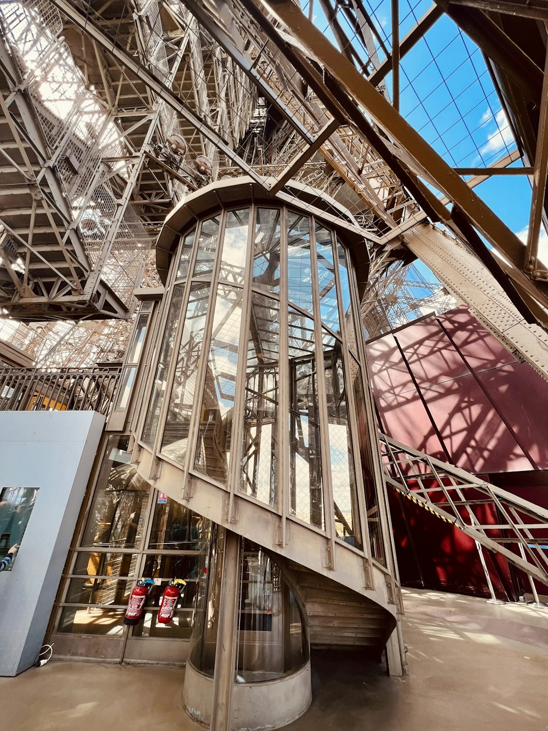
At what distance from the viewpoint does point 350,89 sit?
7.29ft

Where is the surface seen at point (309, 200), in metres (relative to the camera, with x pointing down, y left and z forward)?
(-3.12, -0.68, 6.05)

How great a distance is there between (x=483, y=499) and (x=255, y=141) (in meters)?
24.8

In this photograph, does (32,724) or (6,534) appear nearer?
(32,724)

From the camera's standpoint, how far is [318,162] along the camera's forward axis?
43.9 feet

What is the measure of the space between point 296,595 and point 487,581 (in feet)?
27.9

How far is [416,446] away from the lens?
12.2 meters

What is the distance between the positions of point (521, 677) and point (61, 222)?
1240cm

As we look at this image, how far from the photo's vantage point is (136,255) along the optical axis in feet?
42.0

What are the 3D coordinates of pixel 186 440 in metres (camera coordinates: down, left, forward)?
(0.99, 1.16, 4.24)

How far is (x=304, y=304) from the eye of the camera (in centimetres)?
540

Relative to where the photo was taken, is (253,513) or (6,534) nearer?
(253,513)

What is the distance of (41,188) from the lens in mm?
7023

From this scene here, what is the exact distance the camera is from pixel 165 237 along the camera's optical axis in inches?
259

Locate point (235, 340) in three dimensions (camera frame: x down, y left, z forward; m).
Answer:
(-0.37, 0.57, 4.76)

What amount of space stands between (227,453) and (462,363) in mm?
10543

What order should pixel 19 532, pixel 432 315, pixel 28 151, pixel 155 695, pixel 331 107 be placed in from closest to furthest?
pixel 331 107
pixel 155 695
pixel 19 532
pixel 28 151
pixel 432 315

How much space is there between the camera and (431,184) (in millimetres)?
2283

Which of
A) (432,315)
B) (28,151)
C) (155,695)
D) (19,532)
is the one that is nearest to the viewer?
(155,695)

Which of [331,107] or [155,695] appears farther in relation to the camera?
[155,695]

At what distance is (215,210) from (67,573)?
24.2 feet

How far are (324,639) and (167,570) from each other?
9.93ft

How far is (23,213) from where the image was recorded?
7445 mm
